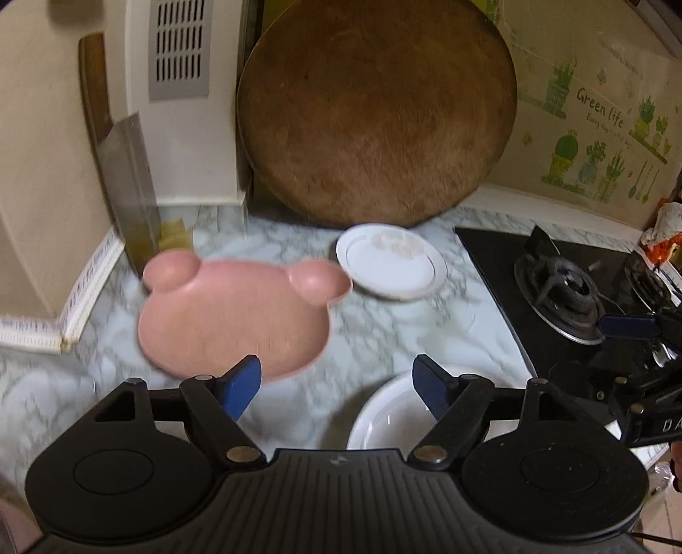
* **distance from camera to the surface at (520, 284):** 44 cm
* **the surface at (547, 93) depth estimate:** 45 cm
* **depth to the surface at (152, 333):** 28 cm
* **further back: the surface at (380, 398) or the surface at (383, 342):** The surface at (383, 342)
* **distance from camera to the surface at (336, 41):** 28 cm
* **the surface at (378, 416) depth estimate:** 25 cm
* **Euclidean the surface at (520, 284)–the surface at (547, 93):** 40 cm
